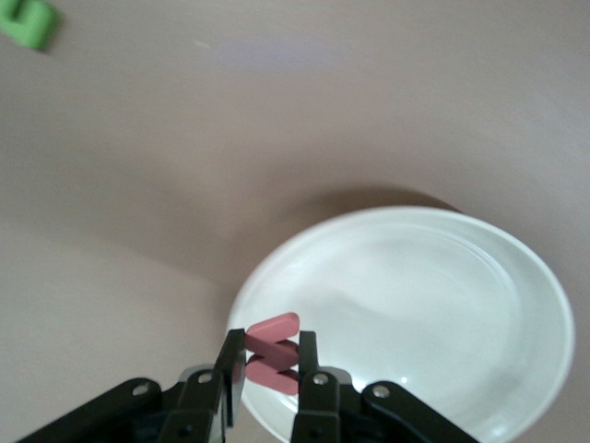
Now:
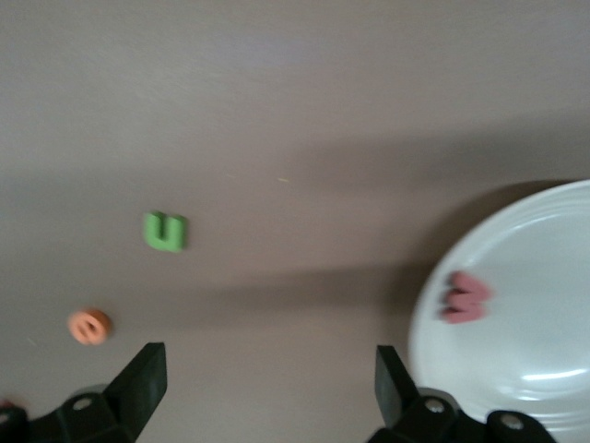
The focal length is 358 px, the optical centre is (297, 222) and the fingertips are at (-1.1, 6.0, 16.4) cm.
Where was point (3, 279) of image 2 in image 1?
out of view
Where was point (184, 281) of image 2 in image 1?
[24, 90]
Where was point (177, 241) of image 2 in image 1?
[33, 35]
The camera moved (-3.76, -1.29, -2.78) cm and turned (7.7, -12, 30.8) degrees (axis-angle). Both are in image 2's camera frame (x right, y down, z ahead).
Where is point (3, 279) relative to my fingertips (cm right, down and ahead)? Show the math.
In image 1: out of view, so can't triangulate
Depth ≈ 26.5 cm
Right of the camera ≈ -22.1 cm
Down from the camera ≈ 4.2 cm
From the fingertips = (right, down, depth) − fingertips = (-22.1, 4.2, 26.5) − (-1.1, 6.0, 16.4) = (-21.0, -1.8, 10.1) cm
Between the fingers? no
